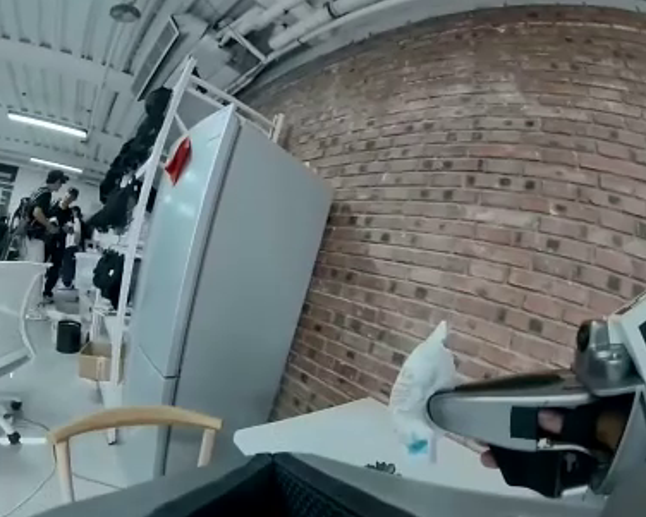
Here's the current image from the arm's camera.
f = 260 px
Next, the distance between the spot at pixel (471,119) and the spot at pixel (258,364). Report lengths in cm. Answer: 124.3 cm
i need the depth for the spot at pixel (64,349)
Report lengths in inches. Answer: 57.2 in
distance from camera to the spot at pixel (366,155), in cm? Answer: 119.3 cm
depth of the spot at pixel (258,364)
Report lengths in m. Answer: 0.925 m
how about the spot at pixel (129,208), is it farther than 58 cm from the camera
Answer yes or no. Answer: yes
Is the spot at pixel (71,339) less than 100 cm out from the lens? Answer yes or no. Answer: no
